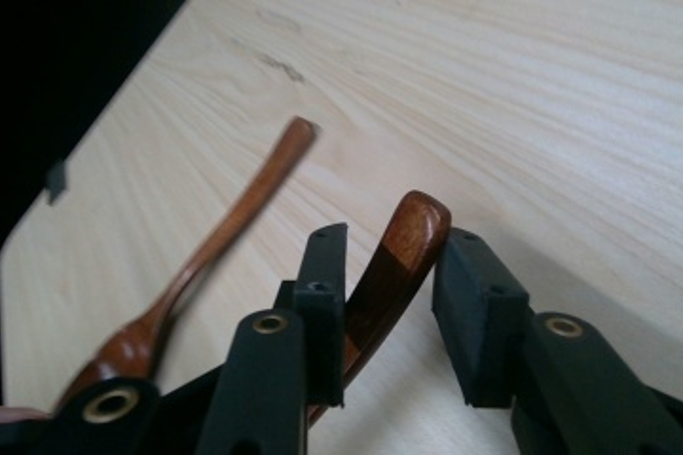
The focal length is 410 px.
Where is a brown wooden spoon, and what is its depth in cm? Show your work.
Pixel: (416, 232)
Opposite edges: (362, 277), (409, 302)
Span in pixels = sqrt((409 - 362)^2 + (302 - 277)^2) = 53 px
Actual span ≈ 1.2 cm
Distance from the camera = focal length * actual span / span in pixels = 410 * 1.2 / 53 = 9.3 cm
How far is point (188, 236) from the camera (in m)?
0.21
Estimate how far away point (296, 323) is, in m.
0.07
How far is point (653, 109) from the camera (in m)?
0.12
